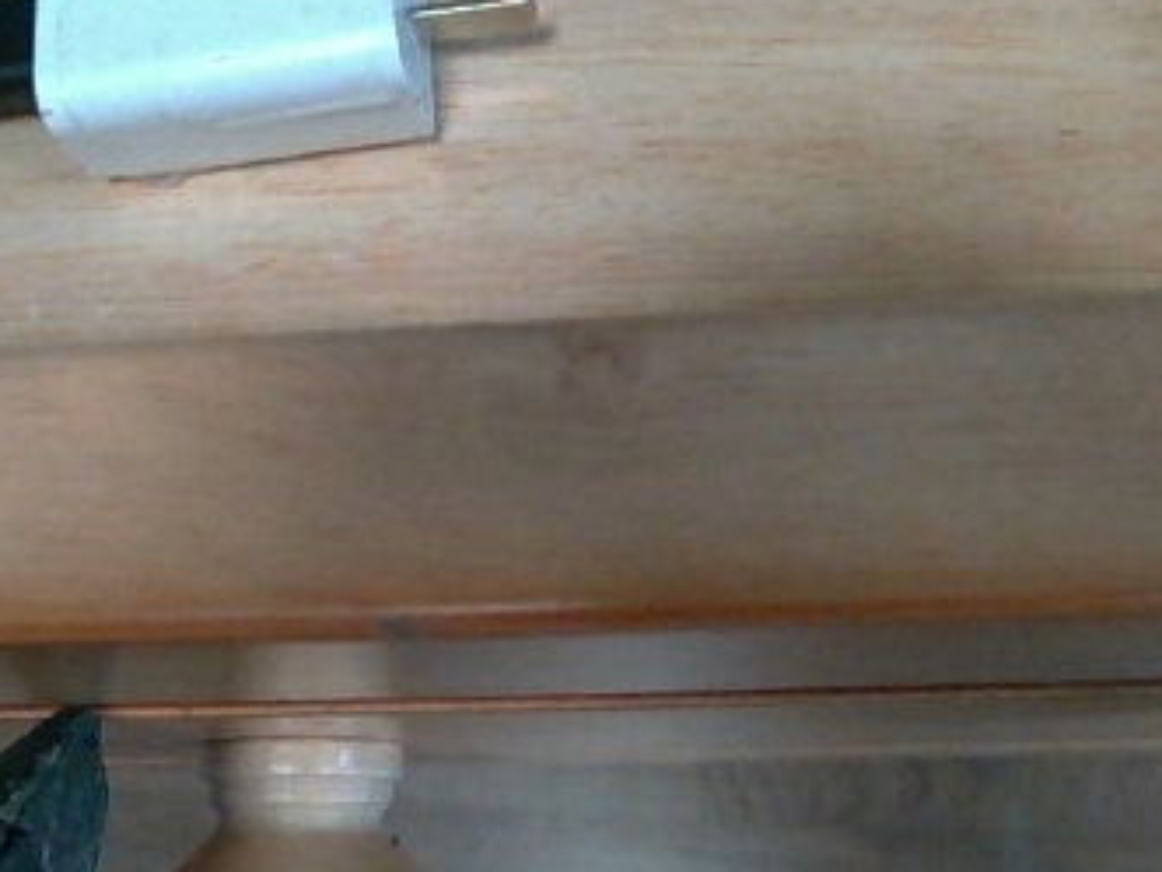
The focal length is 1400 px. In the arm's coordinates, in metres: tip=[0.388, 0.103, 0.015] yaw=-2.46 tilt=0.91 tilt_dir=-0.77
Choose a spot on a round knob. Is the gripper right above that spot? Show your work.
Round knob: at (299, 863)
Spot straight below the gripper: (639, 732)
Offset right in the picture ≈ -0.025 m
Offset up in the picture ≈ -0.010 m
Picture right, in the arm's axes = (cos(yaw), sin(yaw)) = (cos(-2.46), sin(-2.46)) = (-0.777, -0.630)
Picture up, in the arm's axes = (-sin(yaw), cos(yaw)) = (0.630, -0.777)
Move = offset right * picture right + offset up * picture up = -0.025 * (-0.777, -0.630) + (-0.010) * (0.630, -0.777) = (0.013, 0.024) m
Target = tip + move = (0.388, 0.103) + (0.013, 0.024) = (0.401, 0.127) m
Length of the move = sqrt(0.013^2 + 0.024^2) = 0.027 m
Lined up (within 0.02 m)? 0.027 >= 0.02, so no
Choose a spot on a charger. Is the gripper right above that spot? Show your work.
Charger: at (229, 8)
Spot straight below the gripper: (639, 732)
Offset right in the picture ≈ -0.043 m
Offset up in the picture ≈ 0.077 m
Picture right, in the arm's axes = (cos(yaw), sin(yaw)) = (cos(-2.46), sin(-2.46)) = (-0.777, -0.630)
Picture up, in the arm's axes = (-sin(yaw), cos(yaw)) = (0.630, -0.777)
Move = offset right * picture right + offset up * picture up = -0.043 * (-0.777, -0.630) + 0.077 * (0.630, -0.777) = (0.082, -0.033) m
Target = tip + move = (0.388, 0.103) + (0.082, -0.033) = (0.470, 0.070) m
Length of the move = sqrt(0.082^2 + (-0.033)^2) = 0.088 m
Lined up (within 0.02 m)? 0.088 >= 0.02, so no
